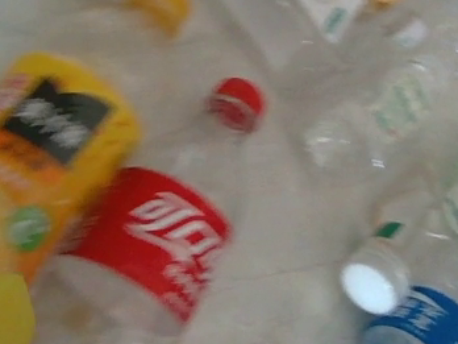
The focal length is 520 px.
Question: Which way must the blue-labelled bottle seen at (x=437, y=342) move to be centred horizontally in the photo, right or left?
A. right
B. left
Answer: B

Question: In the camera image, which side of the orange juice bottle seen at (x=4, y=183) is the hand on: right or left?
A. left
B. right
Answer: B

Question: Seen from the camera, does the blue-labelled bottle seen at (x=437, y=342) appear farther or closer than the orange juice bottle seen at (x=4, y=183)?
A. closer
B. farther
Answer: B

